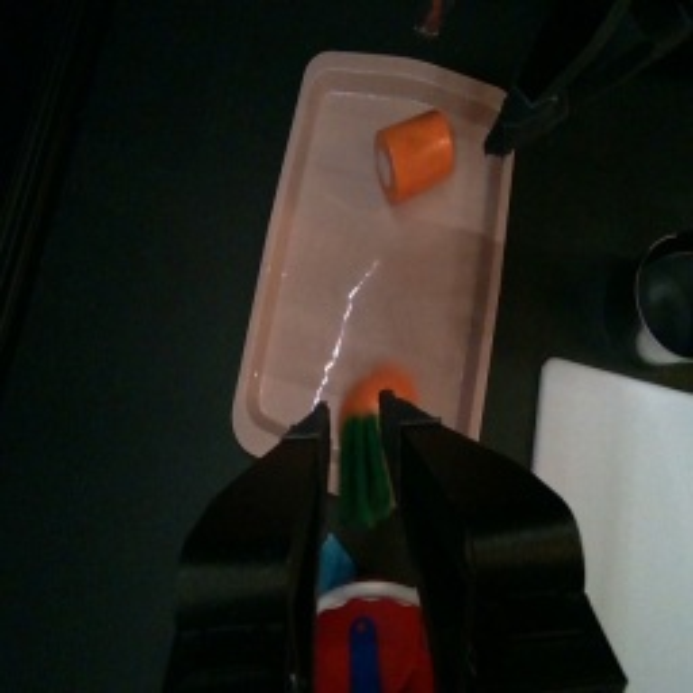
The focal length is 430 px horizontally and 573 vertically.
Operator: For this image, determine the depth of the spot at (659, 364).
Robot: I'd say 25.1 cm.
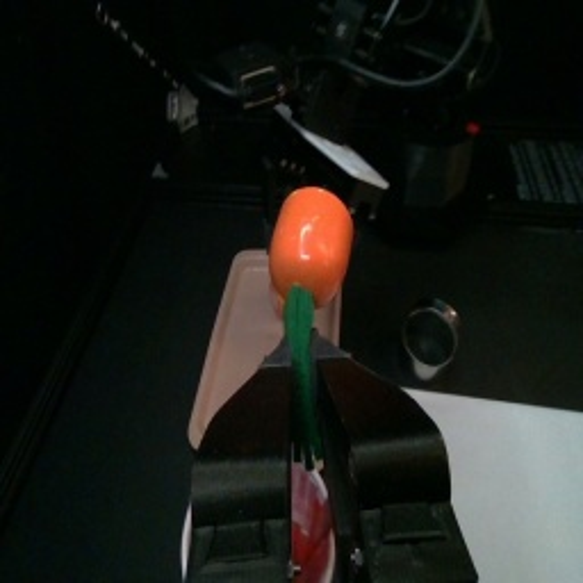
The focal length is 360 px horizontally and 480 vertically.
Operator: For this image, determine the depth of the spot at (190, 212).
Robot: I'd say 55.5 cm.
